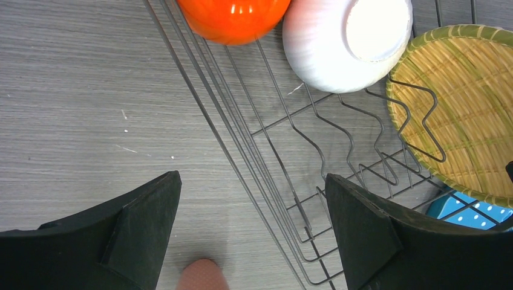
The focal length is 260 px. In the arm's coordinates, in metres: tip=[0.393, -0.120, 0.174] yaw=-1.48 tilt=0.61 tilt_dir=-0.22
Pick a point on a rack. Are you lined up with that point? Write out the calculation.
Rack: at (287, 129)
Going straight down, the gripper lands at: (226, 126)
Gap right in the picture ≈ 0.074 m
Gap up in the picture ≈ -0.012 m
Picture right, in the arm's axes = (cos(yaw), sin(yaw)) = (cos(-1.48), sin(-1.48)) = (0.091, -0.996)
Picture up, in the arm's axes = (-sin(yaw), cos(yaw)) = (0.996, 0.091)
Move = gap right × picture right + gap up × picture up = 0.074 × (0.091, -0.996) + (-0.012) × (0.996, 0.091) = (-0.005, -0.075) m
Target = tip + move = (0.393, -0.120) + (-0.005, -0.075) = (0.388, -0.195) m
Length of the move = √((-0.005)² + (-0.075)²) = 0.075 m
Lined up (within 0.02 m)? 0.075 ≥ 0.02, so no
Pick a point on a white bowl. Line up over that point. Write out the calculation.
White bowl: at (346, 35)
Going straight down, the gripper lands at: (226, 126)
Gap right in the picture ≈ 0.089 m
Gap up in the picture ≈ 0.084 m
Picture right, in the arm's axes = (cos(yaw), sin(yaw)) = (cos(-1.48), sin(-1.48)) = (0.091, -0.996)
Picture up, in the arm's axes = (-sin(yaw), cos(yaw)) = (0.996, 0.091)
Move = gap right × picture right + gap up × picture up = 0.089 × (0.091, -0.996) + 0.084 × (0.996, 0.091) = (0.092, -0.081) m
Target = tip + move = (0.393, -0.120) + (0.092, -0.081) = (0.485, -0.201) m
Length of the move = √(0.092² + (-0.081)²) = 0.123 m
Lined up before the move (within 0.02 m)? 0.123 ≥ 0.02, so no
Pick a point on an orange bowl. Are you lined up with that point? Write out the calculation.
Orange bowl: at (230, 21)
Going straight down, the gripper lands at: (226, 126)
Gap right in the picture ≈ 0.002 m
Gap up in the picture ≈ 0.094 m
Picture right, in the arm's axes = (cos(yaw), sin(yaw)) = (cos(-1.48), sin(-1.48)) = (0.091, -0.996)
Picture up, in the arm's axes = (-sin(yaw), cos(yaw)) = (0.996, 0.091)
Move = gap right × picture right + gap up × picture up = 0.002 × (0.091, -0.996) + 0.094 × (0.996, 0.091) = (0.094, 0.007) m
Target = tip + move = (0.393, -0.120) + (0.094, 0.007) = (0.487, -0.113) m
Length of the move = √(0.094² + 0.007²) = 0.094 m
Lined up (within 0.02 m)? 0.094 ≥ 0.02, so no
